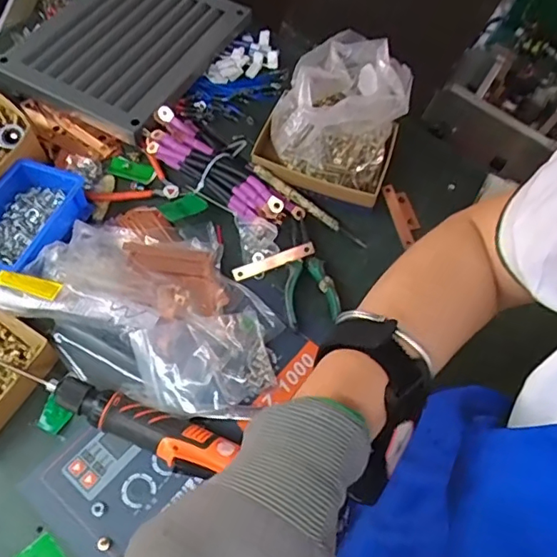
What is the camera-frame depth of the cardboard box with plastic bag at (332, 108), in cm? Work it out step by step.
Edge pixels: (364, 36), (308, 190)
Real size across the view ≈ 20.7 cm
Size in pixels = sqrt((364 - 308)^2 + (190 - 36)^2) = 164 px
Focal length ≈ 550 px
Distance = focal length * real size / size in pixels = 550 * 20.7 / 164 = 69.4 cm
